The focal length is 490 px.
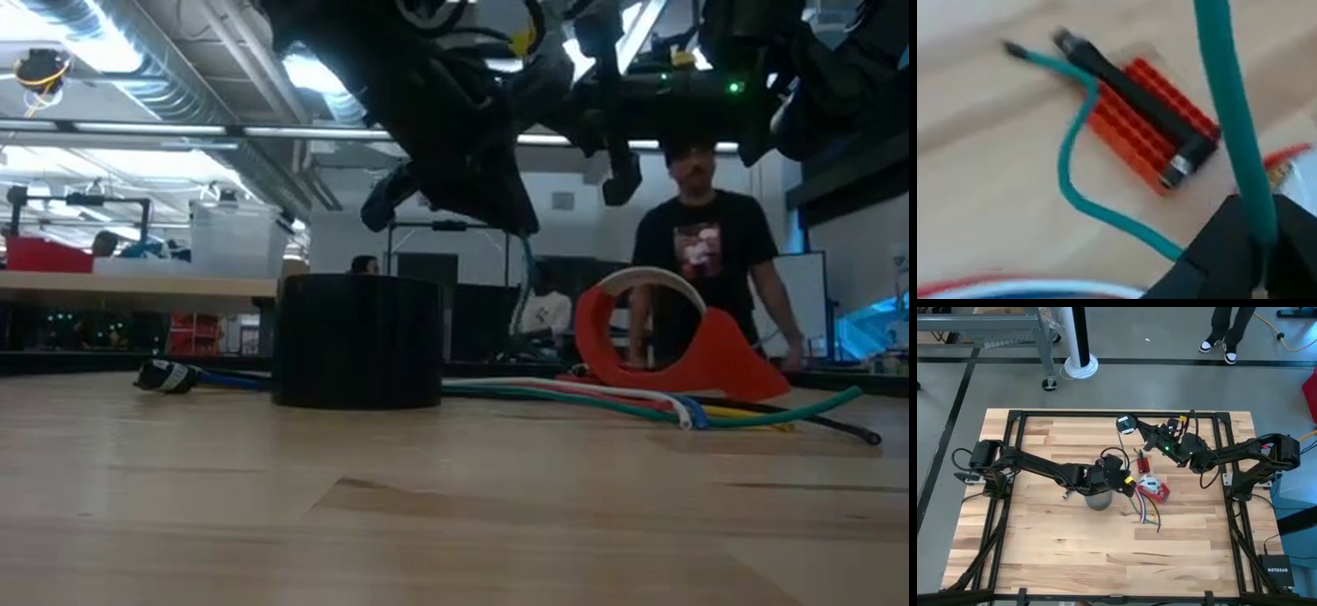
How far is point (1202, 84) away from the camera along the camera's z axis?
0.284 meters

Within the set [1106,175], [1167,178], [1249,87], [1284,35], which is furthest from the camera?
[1284,35]

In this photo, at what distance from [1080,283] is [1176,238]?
51 mm

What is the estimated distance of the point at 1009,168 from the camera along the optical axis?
23.8 cm

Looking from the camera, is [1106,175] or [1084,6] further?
[1084,6]

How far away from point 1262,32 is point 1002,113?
174 millimetres

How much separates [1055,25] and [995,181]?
0.331 ft

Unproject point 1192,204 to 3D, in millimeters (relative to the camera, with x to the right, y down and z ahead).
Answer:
(38, 27, 245)

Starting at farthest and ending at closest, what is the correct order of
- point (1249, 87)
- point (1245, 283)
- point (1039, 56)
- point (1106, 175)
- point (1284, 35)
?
point (1284, 35) → point (1249, 87) → point (1039, 56) → point (1106, 175) → point (1245, 283)

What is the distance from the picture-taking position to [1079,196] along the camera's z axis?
23.6cm

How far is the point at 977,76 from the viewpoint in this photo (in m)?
0.259

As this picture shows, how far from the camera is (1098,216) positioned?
0.233 m

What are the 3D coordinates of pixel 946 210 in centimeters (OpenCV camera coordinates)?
(-7.1, 2.6, 22.4)

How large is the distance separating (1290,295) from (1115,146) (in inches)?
6.97

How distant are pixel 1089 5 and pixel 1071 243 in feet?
0.480

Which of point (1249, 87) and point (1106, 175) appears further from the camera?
point (1249, 87)

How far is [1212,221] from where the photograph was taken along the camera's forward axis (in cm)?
8.7

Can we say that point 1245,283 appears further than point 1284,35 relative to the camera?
No

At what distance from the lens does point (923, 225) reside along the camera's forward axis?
22.0 centimetres

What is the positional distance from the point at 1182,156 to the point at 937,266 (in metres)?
0.111

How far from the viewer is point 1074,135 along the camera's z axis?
252 millimetres

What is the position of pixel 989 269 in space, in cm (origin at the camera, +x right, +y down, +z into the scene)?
(-5.1, 4.9, 21.5)

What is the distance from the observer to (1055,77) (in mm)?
267
